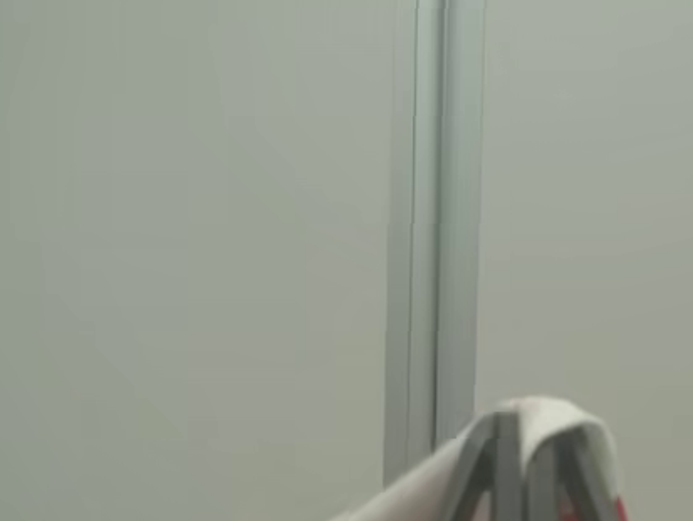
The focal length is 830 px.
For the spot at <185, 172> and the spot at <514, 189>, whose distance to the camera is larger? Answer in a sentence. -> In this photo, of the spot at <185, 172> and the spot at <514, 189>, the more distant one is the spot at <185, 172>.
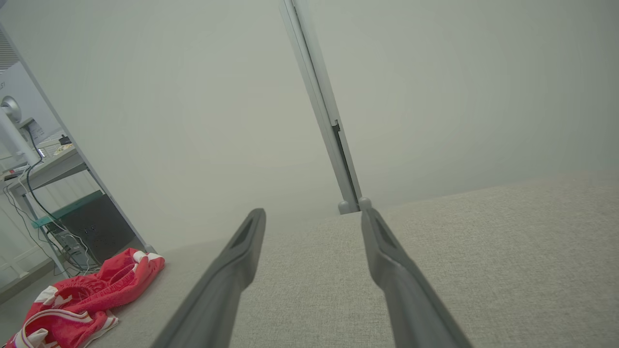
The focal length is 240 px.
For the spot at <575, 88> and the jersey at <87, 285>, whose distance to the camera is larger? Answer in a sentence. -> In this photo, of the spot at <575, 88> and the jersey at <87, 285>, the more distant one is the spot at <575, 88>.
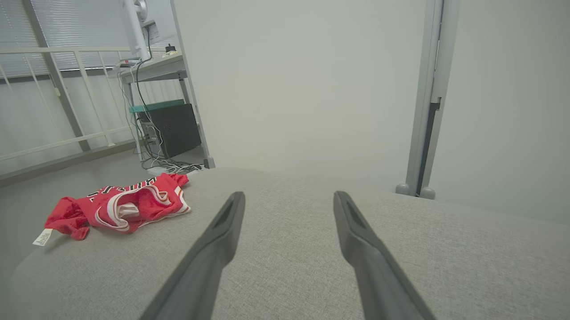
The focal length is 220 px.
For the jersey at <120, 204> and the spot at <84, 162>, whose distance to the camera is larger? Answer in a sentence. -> In this photo, of the jersey at <120, 204> and the spot at <84, 162>, the more distant one is the spot at <84, 162>.
